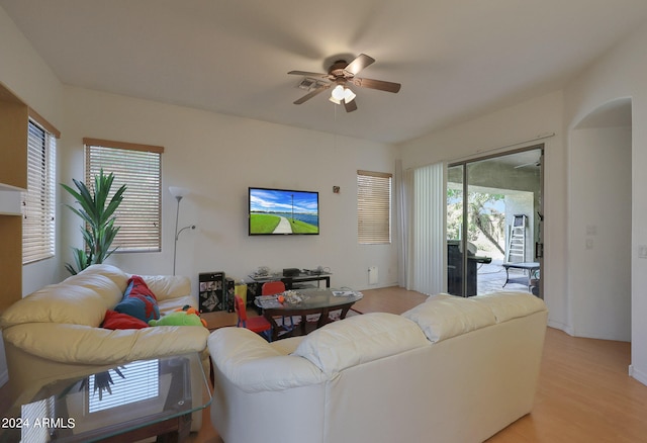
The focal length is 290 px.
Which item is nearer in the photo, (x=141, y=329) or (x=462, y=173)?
(x=141, y=329)

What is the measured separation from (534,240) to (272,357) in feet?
13.5

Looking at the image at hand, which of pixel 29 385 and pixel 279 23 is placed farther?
pixel 279 23

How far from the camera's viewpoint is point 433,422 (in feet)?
4.54

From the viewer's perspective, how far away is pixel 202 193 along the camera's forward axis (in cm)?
426

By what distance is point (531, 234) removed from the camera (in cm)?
401

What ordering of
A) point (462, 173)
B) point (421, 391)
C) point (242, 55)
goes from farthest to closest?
1. point (462, 173)
2. point (242, 55)
3. point (421, 391)

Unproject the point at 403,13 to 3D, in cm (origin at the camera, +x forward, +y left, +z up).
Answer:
(227, -62, 160)

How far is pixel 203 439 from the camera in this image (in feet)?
5.76

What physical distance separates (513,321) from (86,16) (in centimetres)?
371

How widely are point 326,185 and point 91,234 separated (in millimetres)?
3384

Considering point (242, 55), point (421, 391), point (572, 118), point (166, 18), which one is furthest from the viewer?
point (572, 118)

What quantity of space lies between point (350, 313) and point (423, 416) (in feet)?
9.38

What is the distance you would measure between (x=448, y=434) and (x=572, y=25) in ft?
10.4

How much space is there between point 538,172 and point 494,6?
249cm

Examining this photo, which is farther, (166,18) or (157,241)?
(157,241)

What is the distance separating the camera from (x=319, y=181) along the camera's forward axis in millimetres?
5195

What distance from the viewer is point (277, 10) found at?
2244 mm

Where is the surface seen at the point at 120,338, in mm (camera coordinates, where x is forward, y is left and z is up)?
(1529, 1051, -606)

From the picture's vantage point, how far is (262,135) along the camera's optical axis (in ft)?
15.4

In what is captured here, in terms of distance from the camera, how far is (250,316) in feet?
13.2

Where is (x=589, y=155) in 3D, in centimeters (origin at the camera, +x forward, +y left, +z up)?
(332, -300, 75)

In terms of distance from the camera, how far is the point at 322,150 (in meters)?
5.22
